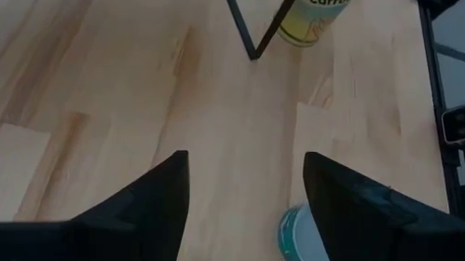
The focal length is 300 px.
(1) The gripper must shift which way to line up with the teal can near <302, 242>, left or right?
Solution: Right.
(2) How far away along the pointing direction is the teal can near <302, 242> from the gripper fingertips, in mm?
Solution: Roughly 108 millimetres.
